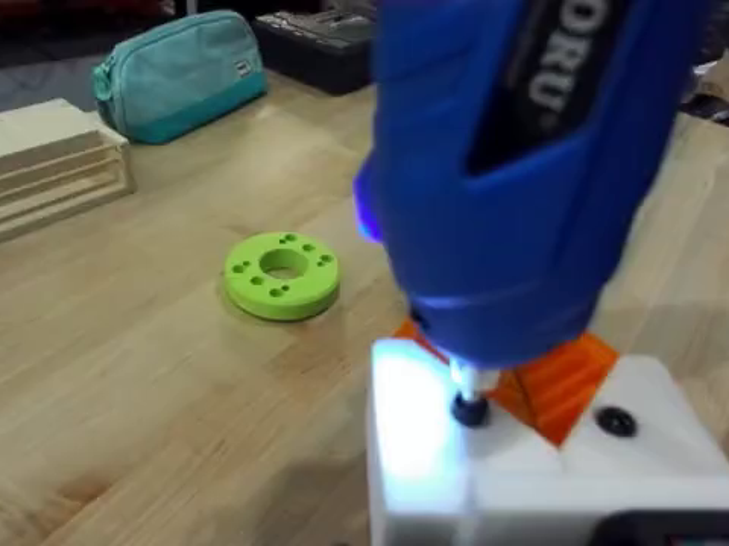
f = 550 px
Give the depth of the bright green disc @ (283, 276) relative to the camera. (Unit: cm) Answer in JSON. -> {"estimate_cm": 43.4}
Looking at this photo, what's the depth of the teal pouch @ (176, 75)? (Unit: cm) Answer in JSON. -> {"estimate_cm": 58.4}
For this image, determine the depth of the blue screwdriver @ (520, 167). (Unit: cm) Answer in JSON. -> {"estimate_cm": 9.8}
